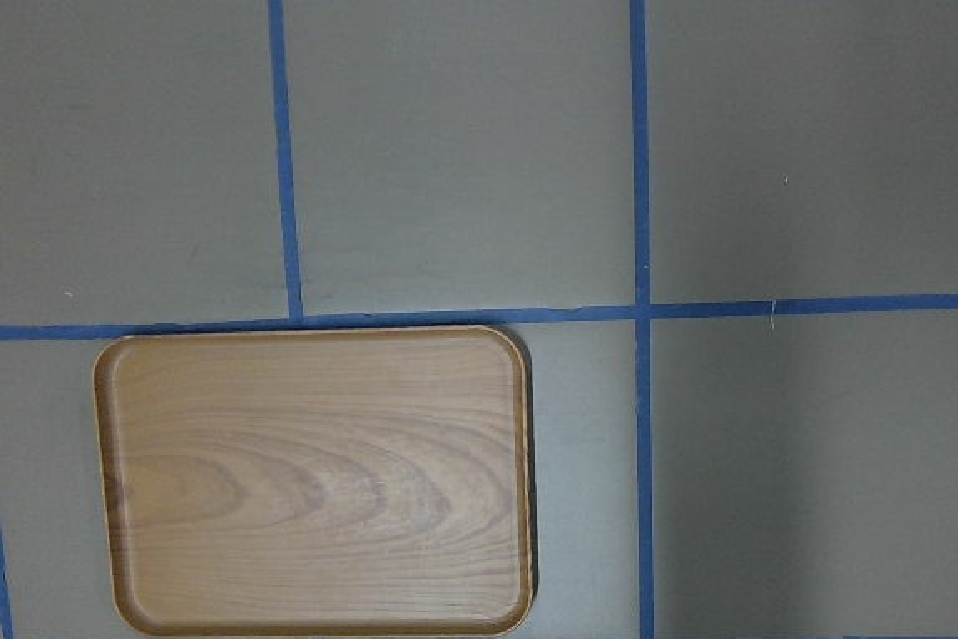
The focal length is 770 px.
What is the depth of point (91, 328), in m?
0.553
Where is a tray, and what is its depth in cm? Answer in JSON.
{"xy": [310, 484], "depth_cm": 55.5}
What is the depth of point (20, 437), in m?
0.565
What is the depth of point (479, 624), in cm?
56.0
